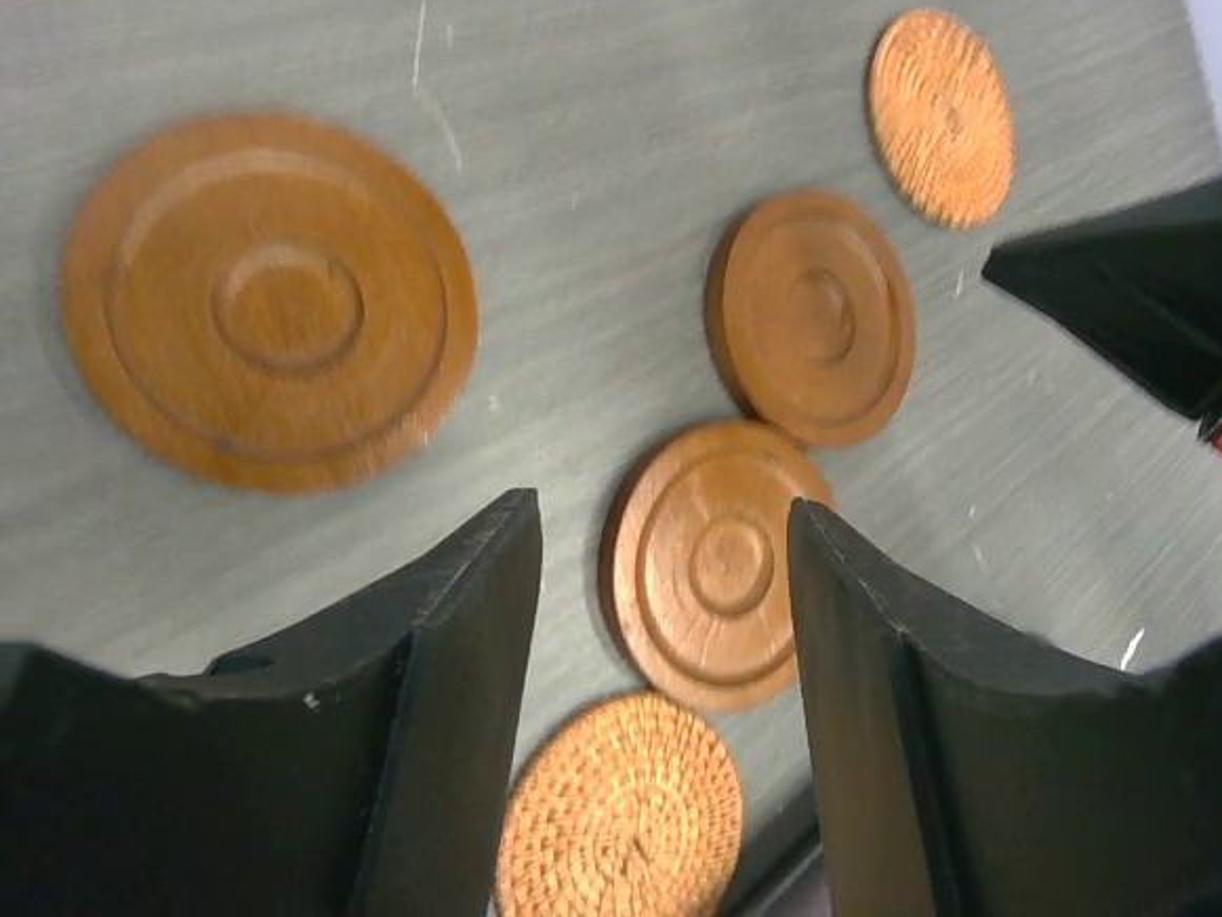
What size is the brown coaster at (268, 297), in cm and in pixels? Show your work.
True size ≈ 10.6 cm
Opposite edges: (270, 116), (270, 488)
Size in the image = 488 − 116 = 372 px
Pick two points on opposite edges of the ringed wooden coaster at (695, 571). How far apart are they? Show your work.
True size ≈ 10.5 cm
Opposite edges: (683, 701), (740, 421)
Size in the image = √((740 − 683)² + (701 − 421)²) = 286 px
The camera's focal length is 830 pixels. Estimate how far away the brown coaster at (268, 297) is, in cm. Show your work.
Distance = focal length × true size ÷ size in the image = 830 × 10.6 ÷ 372 = 23.7 cm
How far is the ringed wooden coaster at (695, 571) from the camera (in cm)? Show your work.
Distance = focal length × true size ÷ size in the image = 830 × 10.5 ÷ 286 = 30.5 cm
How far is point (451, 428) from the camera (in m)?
0.266
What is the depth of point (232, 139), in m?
0.227
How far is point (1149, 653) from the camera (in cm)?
49.0
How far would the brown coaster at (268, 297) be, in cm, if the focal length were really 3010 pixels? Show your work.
Distance = focal length × true size ÷ size in the image = 3010 × 10.6 ÷ 372 = 85.8 cm
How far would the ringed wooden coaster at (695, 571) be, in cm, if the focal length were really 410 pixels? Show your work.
Distance = focal length × true size ÷ size in the image = 410 × 10.5 ÷ 286 = 15.1 cm
